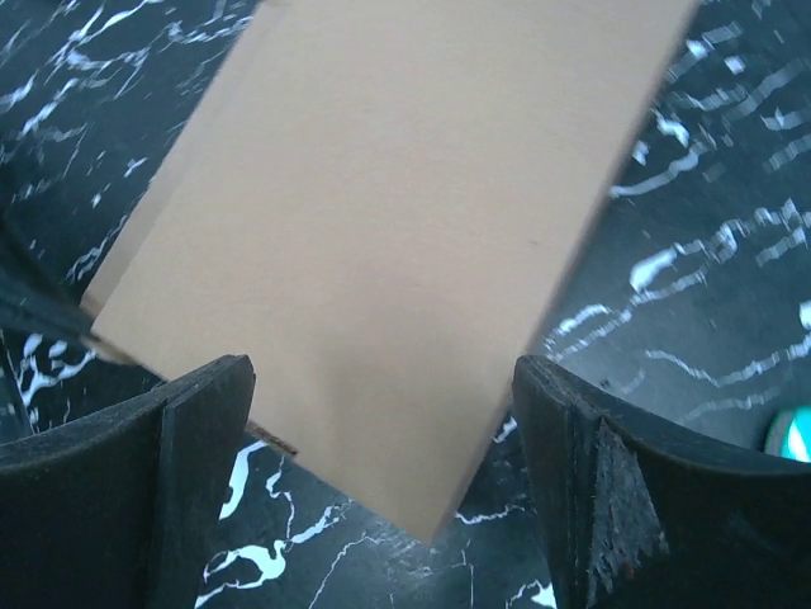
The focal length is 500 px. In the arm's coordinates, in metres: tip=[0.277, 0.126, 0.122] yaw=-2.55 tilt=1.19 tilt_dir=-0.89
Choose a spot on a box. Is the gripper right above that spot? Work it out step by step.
Box: pixel (364, 218)
Going straight down, the gripper lands at: (408, 386)
Offset right in the image ≈ -0.018 m
Offset up in the image ≈ 0.071 m
Image right, in the arm's axes = (cos(yaw), sin(yaw)) = (cos(-2.55), sin(-2.55)) = (-0.830, -0.558)
Image up, in the arm's axes = (-sin(yaw), cos(yaw)) = (0.558, -0.830)
Move = offset right * image right + offset up * image up = -0.018 * (-0.830, -0.558) + 0.071 * (0.558, -0.830) = (0.055, -0.049) m
Target = tip + move = (0.277, 0.126) + (0.055, -0.049) = (0.332, 0.077) m
Distance to move = sqrt(0.055^2 + (-0.049)^2) = 0.074 m
Lined up (within 0.02 m)? 0.074 >= 0.02, so no
